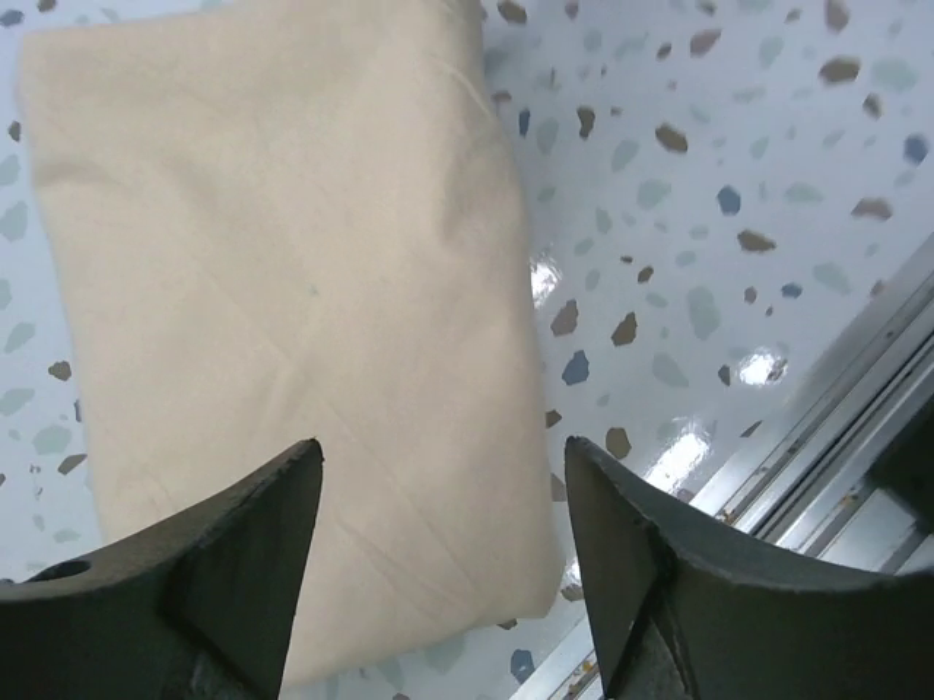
jaw tips to the surgical pack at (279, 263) forward along the gripper's axis	0.110m
sideways alignment to the surgical pack	Left: 0.075m
